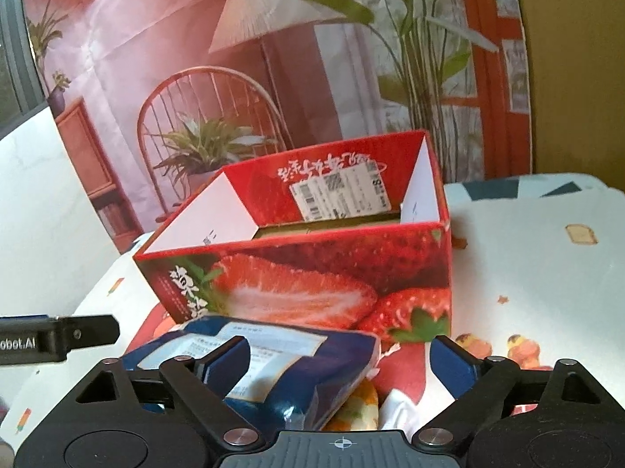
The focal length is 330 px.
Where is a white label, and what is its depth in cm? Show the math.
Pixel: (353, 191)
Edge pixels: (333, 170), (346, 217)
Span in the image = sqrt((346 - 333)^2 + (217 - 170)^2) = 49 px
True span: about 7.1 cm
Distance = focal length * true span / span in the image = 330 * 7.1 / 49 = 47.8 cm
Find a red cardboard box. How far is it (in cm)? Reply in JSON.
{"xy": [336, 235], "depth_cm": 23.5}
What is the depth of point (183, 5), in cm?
47.7
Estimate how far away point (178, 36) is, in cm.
52.6
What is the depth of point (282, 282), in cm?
27.4
